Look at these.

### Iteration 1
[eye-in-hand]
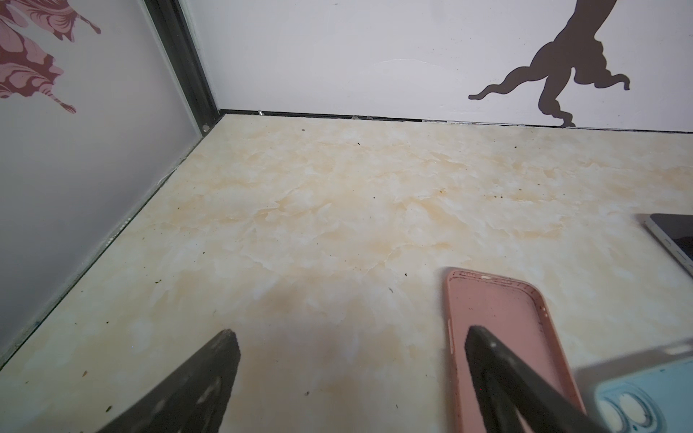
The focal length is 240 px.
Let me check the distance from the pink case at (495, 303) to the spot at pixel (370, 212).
That's roughly 133 millimeters.
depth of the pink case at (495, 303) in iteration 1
The depth is 192 millimeters.
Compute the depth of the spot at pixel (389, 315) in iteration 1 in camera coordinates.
Looks like 186 millimeters.

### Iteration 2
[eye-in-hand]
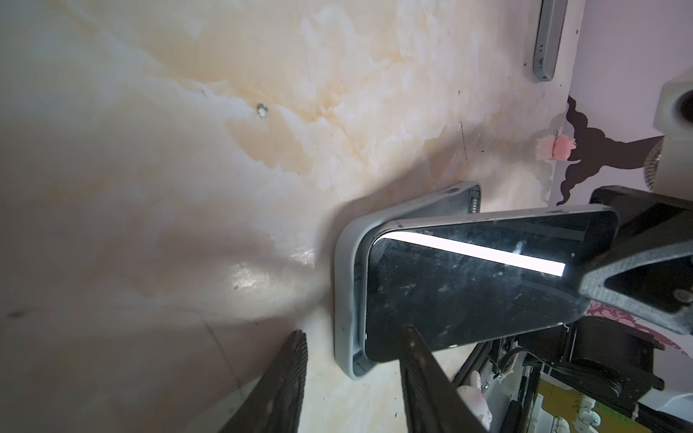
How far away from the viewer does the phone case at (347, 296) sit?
About 101 millimeters from the camera.
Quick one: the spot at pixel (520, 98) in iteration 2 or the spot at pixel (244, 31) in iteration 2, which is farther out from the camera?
The farther one is the spot at pixel (520, 98) in iteration 2.
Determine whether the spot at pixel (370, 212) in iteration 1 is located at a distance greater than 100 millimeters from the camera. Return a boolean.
True

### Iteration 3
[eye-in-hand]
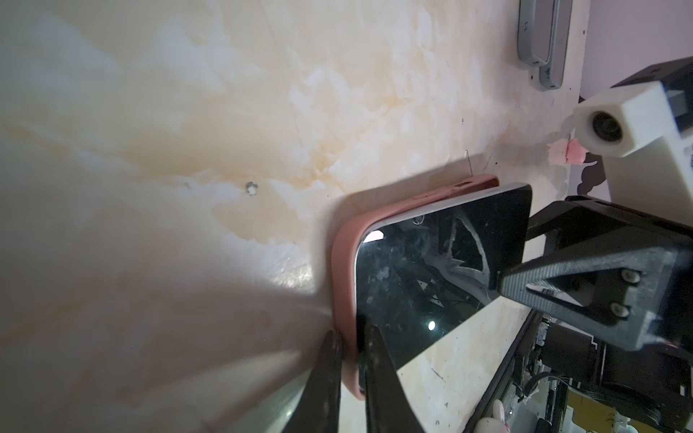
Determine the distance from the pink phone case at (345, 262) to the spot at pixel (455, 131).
roughly 111 millimeters
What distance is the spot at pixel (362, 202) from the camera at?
About 101 millimeters.
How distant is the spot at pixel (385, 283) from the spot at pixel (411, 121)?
Roughly 72 millimeters in a straight line.
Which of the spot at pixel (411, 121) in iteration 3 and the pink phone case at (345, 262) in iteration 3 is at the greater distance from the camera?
The spot at pixel (411, 121) in iteration 3 is the farther one.
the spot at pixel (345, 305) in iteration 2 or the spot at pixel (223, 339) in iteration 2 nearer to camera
The spot at pixel (223, 339) in iteration 2, I think.
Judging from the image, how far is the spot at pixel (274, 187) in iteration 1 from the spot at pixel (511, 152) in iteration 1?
Around 335 millimeters, point to point.
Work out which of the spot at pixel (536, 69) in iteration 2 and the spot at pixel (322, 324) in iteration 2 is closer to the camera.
The nearer one is the spot at pixel (322, 324) in iteration 2.
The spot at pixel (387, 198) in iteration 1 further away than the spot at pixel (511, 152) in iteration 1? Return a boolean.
False
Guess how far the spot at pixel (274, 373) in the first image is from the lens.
159 millimeters.
